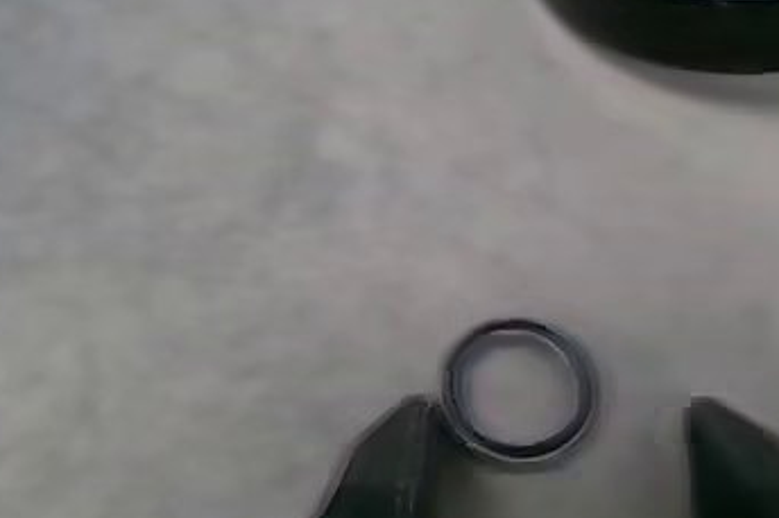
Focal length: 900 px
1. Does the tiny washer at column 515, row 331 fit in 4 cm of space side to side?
Yes.
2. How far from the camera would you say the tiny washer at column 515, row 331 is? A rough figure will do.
Roughly 11 cm.
